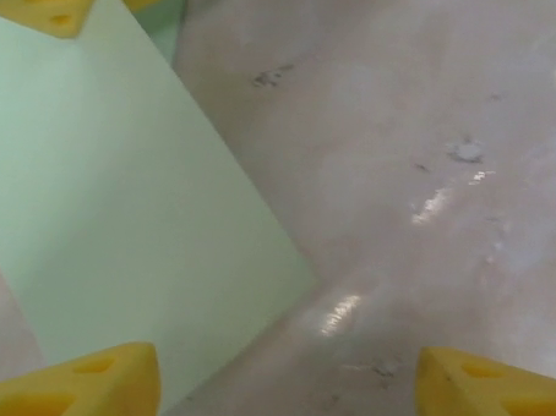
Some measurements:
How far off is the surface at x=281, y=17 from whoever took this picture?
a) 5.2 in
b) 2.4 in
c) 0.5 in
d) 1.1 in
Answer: a)
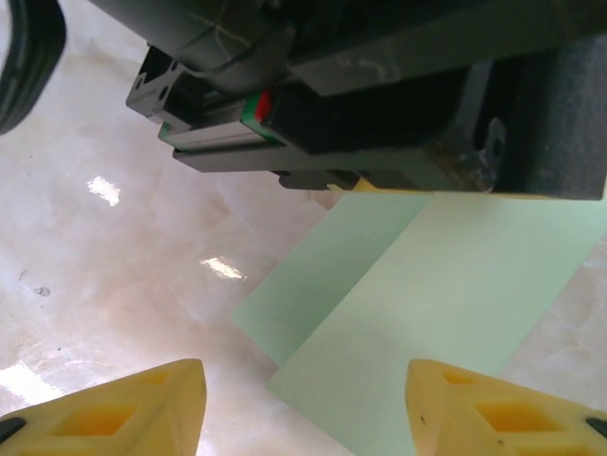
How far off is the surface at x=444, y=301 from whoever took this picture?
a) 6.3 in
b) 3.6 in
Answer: a)
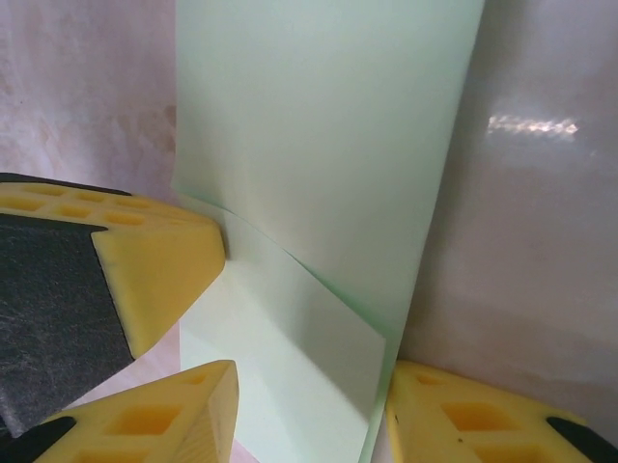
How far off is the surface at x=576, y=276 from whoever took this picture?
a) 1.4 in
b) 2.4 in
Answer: b)
